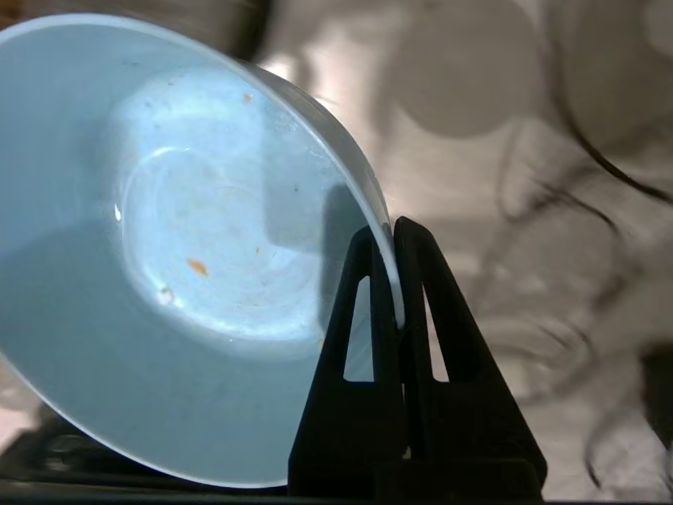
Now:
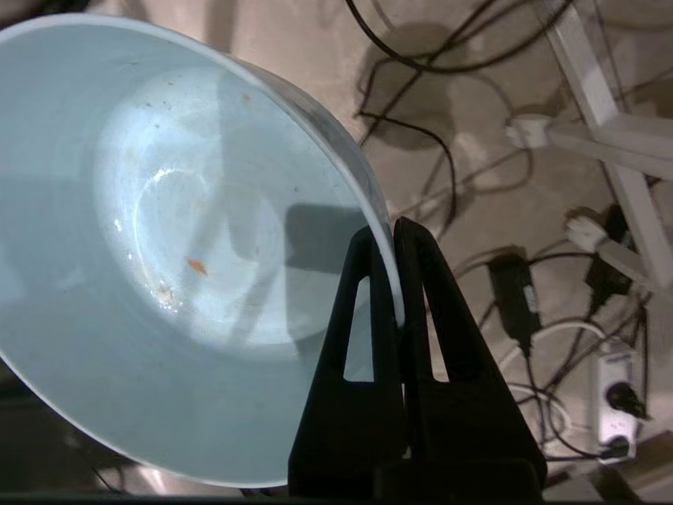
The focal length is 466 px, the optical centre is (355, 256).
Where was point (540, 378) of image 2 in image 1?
out of view
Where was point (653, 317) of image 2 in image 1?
out of view
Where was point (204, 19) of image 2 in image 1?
[382, 83]
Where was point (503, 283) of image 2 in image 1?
[658, 378]
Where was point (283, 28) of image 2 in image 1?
[464, 96]
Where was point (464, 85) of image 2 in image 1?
[658, 168]
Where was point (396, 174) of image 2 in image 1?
[561, 254]
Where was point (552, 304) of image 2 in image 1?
out of view
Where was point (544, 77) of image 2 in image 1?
out of view
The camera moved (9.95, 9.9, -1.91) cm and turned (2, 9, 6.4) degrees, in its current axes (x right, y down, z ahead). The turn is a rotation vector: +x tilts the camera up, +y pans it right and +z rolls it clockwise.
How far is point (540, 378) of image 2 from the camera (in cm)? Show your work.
Match in image 1: out of view, so can't triangulate
Estimated depth ≈ 75.1 cm
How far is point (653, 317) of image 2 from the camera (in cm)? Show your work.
Match in image 1: out of view, so can't triangulate
Estimated depth ≈ 73.1 cm
